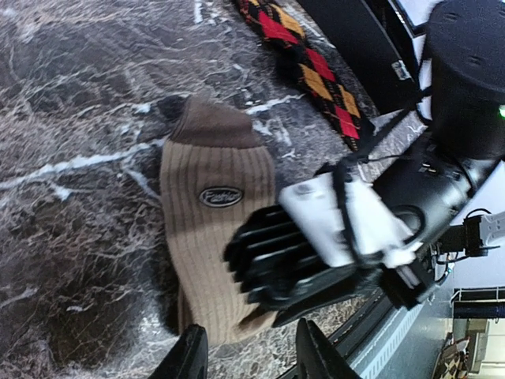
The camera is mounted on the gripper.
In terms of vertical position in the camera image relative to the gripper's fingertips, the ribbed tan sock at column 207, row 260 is further up.
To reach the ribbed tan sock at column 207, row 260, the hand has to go left.
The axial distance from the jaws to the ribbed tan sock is 5.4 cm.
